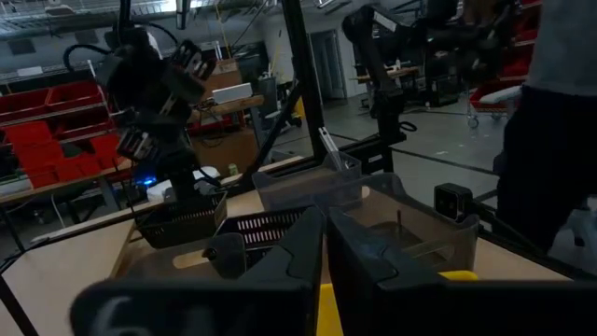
Q1. Give me the range from the camera to the point at (27, 43). Tell me briefly.
A1. I'd estimate 3.55 m.

Q2. Give me the range from the camera to the point at (353, 232). Tell me briefly.
A2. I'd estimate 0.08 m.

Q3. Give me the range from the camera to the point at (161, 261). Tell me briefly.
A3. I'd estimate 0.52 m.

Q4. Give me the range from the camera to the point at (242, 41). Tell me briefly.
A4. I'd estimate 4.38 m.

Q5. Give me the range from the camera to the point at (46, 141). Tell me briefly.
A5. I'd estimate 1.77 m.

Q6. Give me the range from the camera to the point at (17, 30). Tell me briefly.
A6. I'd estimate 3.49 m.

Q7. Are the camera and the point at (233, 215) separated by more than 0.33 m? Answer yes or no.
A7. Yes

Q8. Give an estimate of the distance between the point at (17, 30) and the point at (233, 215). Tell me briefly.
A8. It's about 4.57 m.

